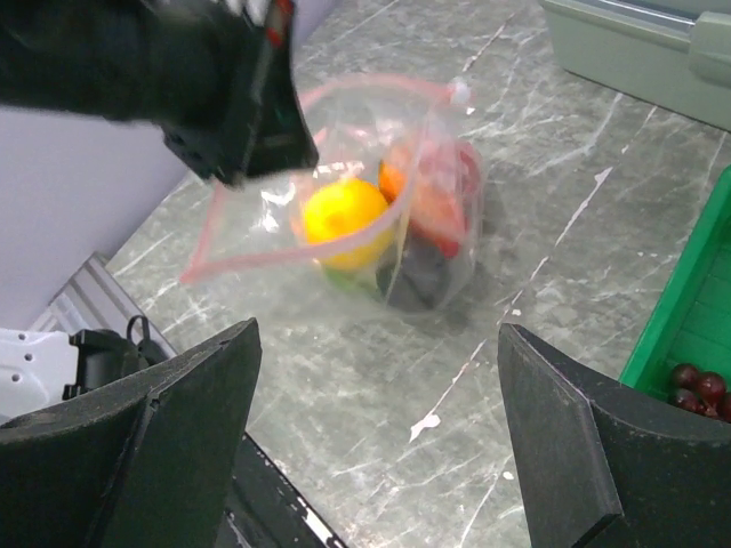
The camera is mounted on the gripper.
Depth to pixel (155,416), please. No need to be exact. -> 3in from the camera.
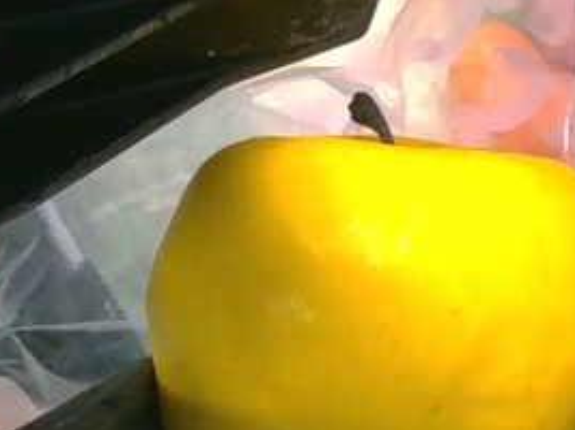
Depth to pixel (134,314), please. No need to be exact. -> 18in from the camera.
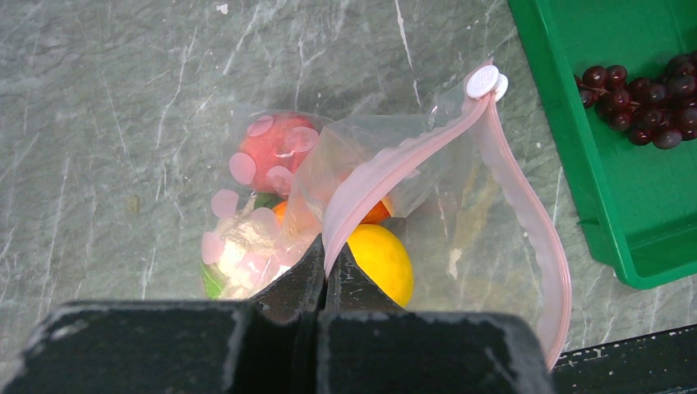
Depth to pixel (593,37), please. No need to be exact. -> 15in from the camera.
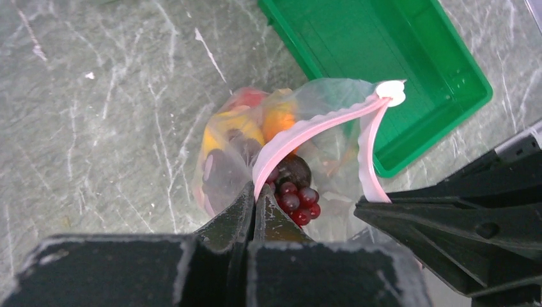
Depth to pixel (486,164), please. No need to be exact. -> 20in from the camera.
